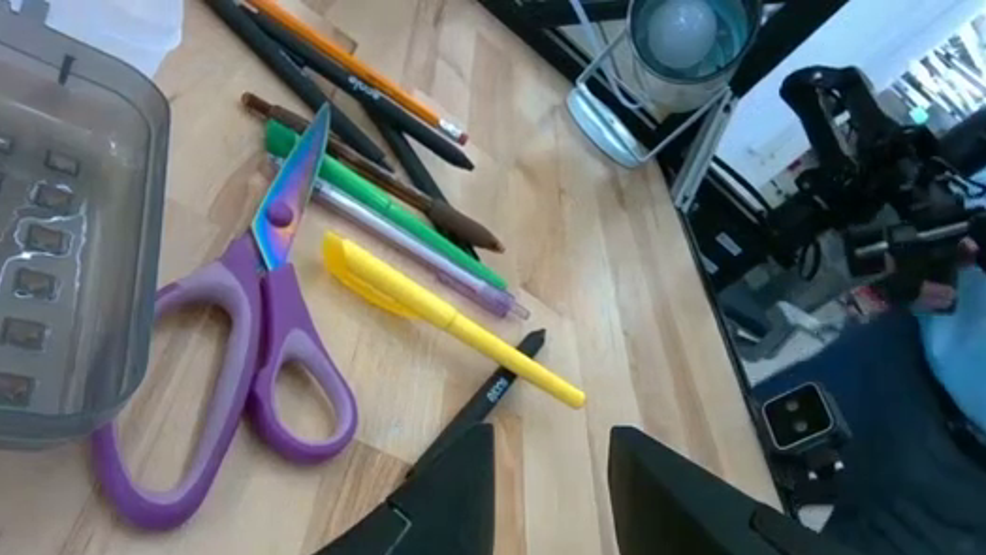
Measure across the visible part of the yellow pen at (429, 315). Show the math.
True span ≈ 11.1 cm
Endpoints: (322, 246), (570, 407)
Span in the image = sqrt((570 - 322)^2 + (407 - 246)^2) = 296 px
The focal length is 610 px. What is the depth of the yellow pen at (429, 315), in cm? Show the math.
Distance = focal length * true span / span in the image = 610 * 11.1 / 296 = 22.9 cm
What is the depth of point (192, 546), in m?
0.137
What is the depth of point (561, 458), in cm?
23.6
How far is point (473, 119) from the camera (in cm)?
32.3
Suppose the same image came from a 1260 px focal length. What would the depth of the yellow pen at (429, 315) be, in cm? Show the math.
Distance = focal length * true span / span in the image = 1260 * 11.1 / 296 = 47.2 cm
